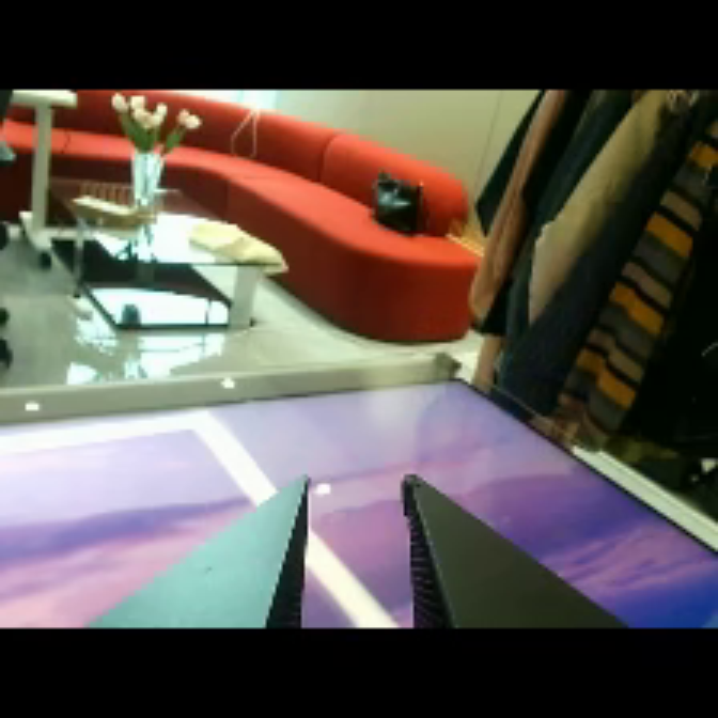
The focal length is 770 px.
Question: Assess if pixel (113, 120) is at a larger distance from the camera than pixel (514, 443).
Answer: Yep.

Question: For this image, is pixel (338, 459) less than 200 cm away from the camera?
Answer: Yep.

Question: Let me know whether pixel (40, 443) is farther from the camera than 40 cm.
Answer: Yep.

Question: How far do you reckon pixel (302, 165) is from pixel (40, 443) (centimetres)? Just the number.
Answer: 281.4

